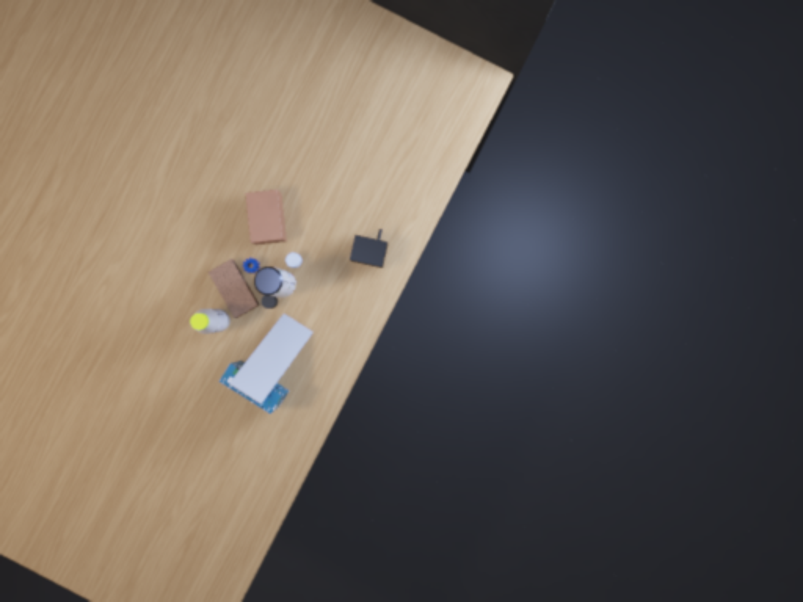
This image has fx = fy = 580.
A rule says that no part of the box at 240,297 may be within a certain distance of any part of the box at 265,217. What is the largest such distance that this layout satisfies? around 0.053m
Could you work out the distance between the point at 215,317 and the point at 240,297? around 0.077m
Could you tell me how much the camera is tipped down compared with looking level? around 89°
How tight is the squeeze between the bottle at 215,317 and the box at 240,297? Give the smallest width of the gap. around 0.012m
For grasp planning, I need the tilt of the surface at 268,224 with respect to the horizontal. around 0°
